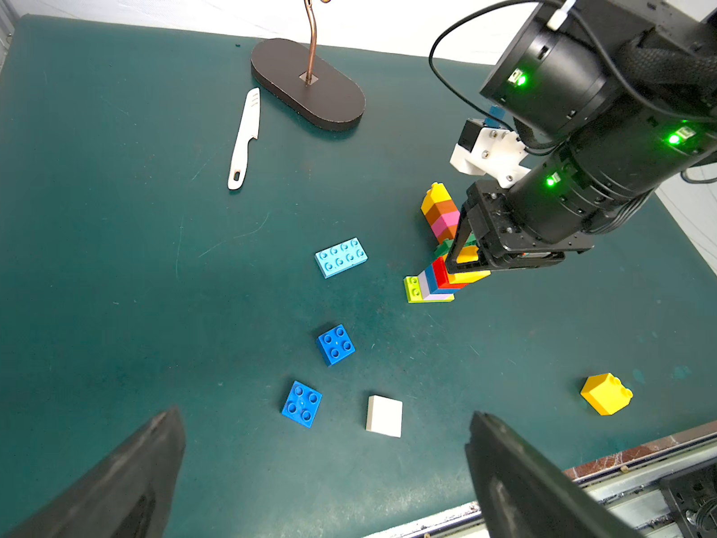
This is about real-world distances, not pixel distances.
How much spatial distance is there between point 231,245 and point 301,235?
0.090 metres

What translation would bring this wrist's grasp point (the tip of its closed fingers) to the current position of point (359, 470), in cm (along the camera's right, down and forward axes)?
(0.9, 13.9, 20.9)

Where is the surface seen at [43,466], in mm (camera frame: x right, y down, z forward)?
(-269, 158, 232)

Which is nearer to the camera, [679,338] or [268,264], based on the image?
[268,264]

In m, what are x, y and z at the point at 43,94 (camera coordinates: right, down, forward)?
(-0.432, -0.224, 0.361)

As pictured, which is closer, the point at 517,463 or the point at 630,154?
the point at 517,463

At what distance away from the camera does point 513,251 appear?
25.2cm

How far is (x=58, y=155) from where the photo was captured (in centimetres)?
33.5

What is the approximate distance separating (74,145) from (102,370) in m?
0.281

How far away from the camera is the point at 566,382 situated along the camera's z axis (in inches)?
16.32

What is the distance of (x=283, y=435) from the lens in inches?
11.65

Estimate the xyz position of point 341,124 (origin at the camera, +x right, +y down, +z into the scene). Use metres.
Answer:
(-0.030, -0.214, 0.472)

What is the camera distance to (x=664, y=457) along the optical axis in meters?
0.414

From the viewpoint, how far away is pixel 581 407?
1.336 ft

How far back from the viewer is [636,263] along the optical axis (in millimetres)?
545

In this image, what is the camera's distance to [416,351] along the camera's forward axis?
0.372m

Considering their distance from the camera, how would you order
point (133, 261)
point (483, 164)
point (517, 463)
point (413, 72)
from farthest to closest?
point (413, 72), point (133, 261), point (483, 164), point (517, 463)

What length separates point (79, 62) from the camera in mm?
397

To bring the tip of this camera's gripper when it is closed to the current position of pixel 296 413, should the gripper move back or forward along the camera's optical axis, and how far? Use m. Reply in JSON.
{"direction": "forward", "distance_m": 0.201}

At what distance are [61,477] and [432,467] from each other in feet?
1.119

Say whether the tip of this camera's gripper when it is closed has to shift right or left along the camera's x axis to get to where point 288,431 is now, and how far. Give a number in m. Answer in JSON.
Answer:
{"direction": "left", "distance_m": 0.061}

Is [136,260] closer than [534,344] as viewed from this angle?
Yes

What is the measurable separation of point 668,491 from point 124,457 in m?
0.550

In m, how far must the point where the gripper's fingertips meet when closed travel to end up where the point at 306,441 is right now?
0.237

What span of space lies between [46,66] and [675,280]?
3.351 feet

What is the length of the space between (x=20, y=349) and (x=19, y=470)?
0.328ft

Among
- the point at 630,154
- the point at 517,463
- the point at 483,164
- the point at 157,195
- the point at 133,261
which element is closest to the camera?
the point at 517,463
